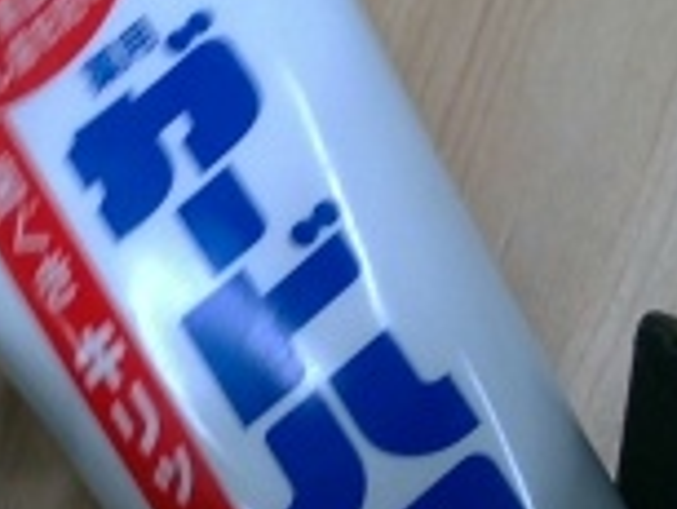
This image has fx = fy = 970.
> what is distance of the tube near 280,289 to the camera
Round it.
9 centimeters
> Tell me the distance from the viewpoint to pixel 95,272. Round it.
9 centimeters
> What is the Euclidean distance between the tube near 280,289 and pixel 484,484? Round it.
3 centimeters
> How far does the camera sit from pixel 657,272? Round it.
12 centimeters
